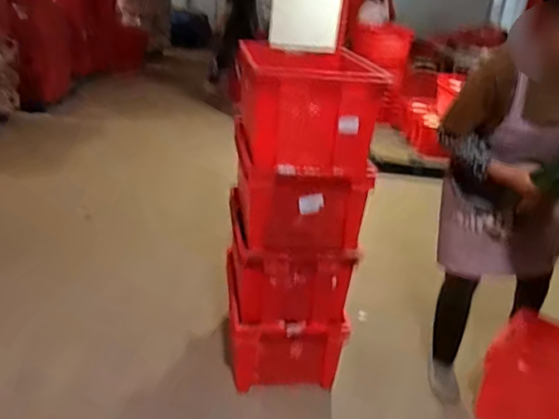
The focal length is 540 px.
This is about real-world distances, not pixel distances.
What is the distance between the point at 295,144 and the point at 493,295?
108.7cm

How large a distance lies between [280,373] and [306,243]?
1.836 feet

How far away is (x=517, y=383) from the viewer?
224.2 centimetres

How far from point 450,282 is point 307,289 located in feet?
2.130

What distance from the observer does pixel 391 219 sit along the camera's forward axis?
278.2 cm

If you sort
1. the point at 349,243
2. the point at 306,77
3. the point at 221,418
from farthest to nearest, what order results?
the point at 221,418, the point at 349,243, the point at 306,77

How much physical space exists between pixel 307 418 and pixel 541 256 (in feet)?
3.860

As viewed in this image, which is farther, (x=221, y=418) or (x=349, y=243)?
(x=221, y=418)

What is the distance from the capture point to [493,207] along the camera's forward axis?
2012 millimetres

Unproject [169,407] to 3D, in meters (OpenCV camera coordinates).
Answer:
(-0.426, 0.770, 2.085)

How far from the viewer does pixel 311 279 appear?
1915 mm

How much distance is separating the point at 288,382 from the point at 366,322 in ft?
2.561

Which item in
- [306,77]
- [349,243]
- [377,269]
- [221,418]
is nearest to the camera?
[306,77]

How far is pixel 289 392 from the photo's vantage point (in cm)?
205.4

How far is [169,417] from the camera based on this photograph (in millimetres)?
2059

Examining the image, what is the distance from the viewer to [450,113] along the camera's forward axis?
1.860 m

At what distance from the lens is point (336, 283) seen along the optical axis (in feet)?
6.306

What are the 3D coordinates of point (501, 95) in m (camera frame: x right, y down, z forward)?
(0.713, -0.366, 1.729)

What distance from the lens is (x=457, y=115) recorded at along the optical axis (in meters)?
1.844

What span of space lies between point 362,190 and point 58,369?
4.792ft

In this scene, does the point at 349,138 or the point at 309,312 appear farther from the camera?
the point at 309,312

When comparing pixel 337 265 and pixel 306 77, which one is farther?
pixel 337 265

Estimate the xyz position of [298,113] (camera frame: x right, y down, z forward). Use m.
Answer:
(0.059, -0.288, 1.618)
